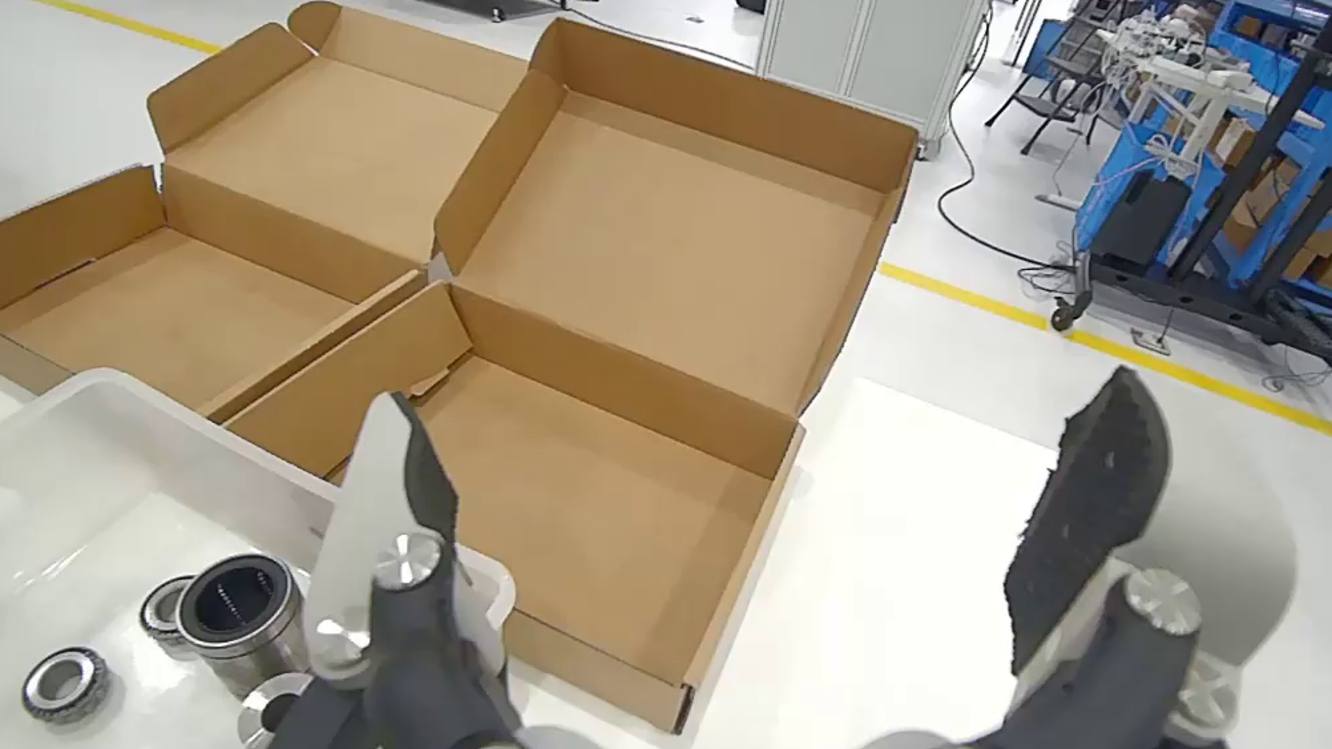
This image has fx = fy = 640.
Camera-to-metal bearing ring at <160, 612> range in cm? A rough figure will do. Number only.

34

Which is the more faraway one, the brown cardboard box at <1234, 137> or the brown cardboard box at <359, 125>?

brown cardboard box at <1234, 137>

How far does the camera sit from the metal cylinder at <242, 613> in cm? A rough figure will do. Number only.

32

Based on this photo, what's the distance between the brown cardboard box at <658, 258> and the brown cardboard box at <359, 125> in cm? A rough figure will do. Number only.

36

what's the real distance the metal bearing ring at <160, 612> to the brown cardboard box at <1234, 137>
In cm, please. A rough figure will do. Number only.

257

